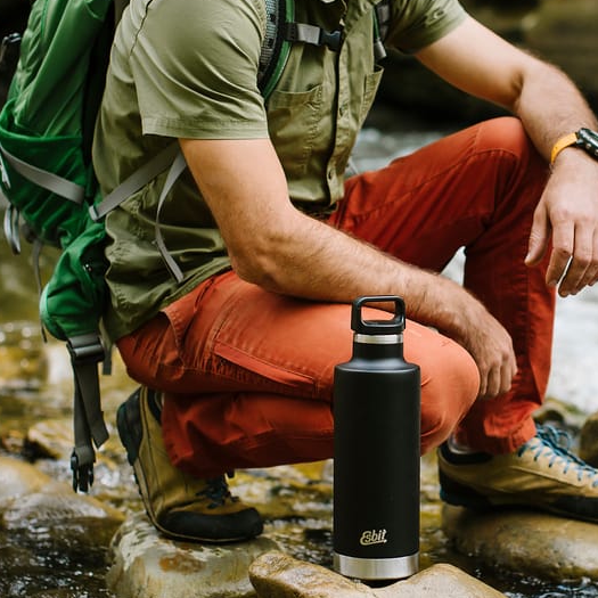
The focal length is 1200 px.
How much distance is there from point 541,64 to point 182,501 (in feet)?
5.18

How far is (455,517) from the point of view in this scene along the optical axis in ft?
11.1

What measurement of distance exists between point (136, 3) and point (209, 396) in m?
0.96

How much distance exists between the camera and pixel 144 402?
3.21 meters

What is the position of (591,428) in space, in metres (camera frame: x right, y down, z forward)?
(0.92, 0.41, 3.75)

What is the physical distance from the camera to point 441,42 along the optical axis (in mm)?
3441

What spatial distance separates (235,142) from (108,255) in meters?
0.51

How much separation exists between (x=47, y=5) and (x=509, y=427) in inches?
63.6

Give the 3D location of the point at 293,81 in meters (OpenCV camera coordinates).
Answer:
(-0.01, -0.53, 2.90)

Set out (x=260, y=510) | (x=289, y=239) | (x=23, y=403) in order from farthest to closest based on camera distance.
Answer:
(x=23, y=403) → (x=260, y=510) → (x=289, y=239)

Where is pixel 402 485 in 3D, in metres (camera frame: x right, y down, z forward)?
(0.21, 0.38, 2.46)

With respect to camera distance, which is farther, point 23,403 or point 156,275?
point 23,403

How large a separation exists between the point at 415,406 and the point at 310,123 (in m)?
0.87

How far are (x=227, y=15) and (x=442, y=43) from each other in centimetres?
101

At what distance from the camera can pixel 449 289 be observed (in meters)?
2.81

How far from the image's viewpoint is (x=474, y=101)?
11.8 metres

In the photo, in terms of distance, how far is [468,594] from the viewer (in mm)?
2416

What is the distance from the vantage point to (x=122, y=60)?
2.84 meters

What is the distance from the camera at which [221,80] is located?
261cm

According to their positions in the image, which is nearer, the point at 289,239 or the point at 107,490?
the point at 289,239

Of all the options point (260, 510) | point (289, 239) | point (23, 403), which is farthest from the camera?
point (23, 403)

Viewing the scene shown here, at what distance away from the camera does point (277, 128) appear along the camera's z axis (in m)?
2.94

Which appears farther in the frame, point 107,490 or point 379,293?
point 107,490
